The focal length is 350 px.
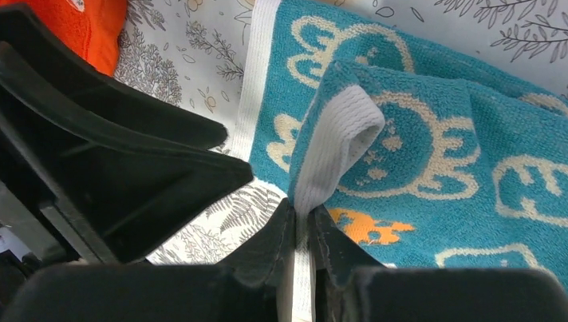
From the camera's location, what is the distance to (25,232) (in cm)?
14.5

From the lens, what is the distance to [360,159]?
0.465 ft

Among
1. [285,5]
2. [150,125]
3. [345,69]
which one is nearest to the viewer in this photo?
[345,69]

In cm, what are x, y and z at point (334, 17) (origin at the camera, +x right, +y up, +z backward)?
(2.5, 6.9, -16.6)

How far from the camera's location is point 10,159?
0.14 m

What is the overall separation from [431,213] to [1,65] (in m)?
0.16

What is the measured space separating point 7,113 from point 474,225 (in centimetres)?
17.8

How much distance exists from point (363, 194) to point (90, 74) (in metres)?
0.14

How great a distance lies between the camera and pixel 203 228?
0.32 meters

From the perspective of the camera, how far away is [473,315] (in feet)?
0.10

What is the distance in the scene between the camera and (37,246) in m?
0.15

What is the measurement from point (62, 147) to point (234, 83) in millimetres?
115

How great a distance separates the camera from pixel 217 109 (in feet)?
0.81

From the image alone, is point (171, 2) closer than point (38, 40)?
No

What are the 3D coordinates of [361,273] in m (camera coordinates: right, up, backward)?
(0.008, -0.011, -0.033)

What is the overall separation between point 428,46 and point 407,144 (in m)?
0.05

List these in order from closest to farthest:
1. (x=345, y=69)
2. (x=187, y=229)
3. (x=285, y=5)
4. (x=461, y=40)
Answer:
(x=345, y=69)
(x=461, y=40)
(x=285, y=5)
(x=187, y=229)

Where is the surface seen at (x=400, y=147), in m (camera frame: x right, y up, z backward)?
(0.047, 0.005, -0.135)

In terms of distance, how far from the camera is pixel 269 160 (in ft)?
0.76

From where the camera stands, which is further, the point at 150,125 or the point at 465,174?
the point at 150,125

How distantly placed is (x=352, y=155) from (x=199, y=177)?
0.266 ft

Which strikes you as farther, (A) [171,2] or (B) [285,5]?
(A) [171,2]

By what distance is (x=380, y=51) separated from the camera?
160 mm
